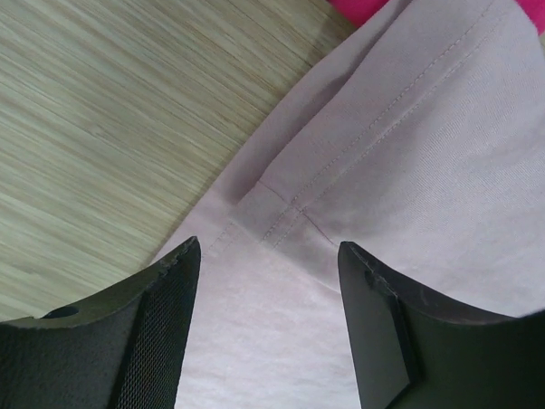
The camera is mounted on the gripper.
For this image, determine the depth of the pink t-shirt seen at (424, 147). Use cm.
15.4 cm

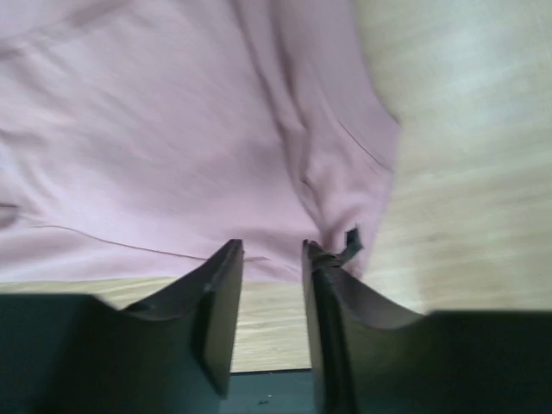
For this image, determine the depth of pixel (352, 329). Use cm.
6.3 cm

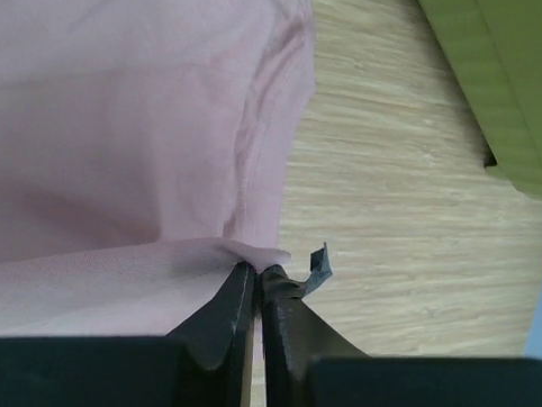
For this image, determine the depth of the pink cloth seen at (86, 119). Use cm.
21.3 cm

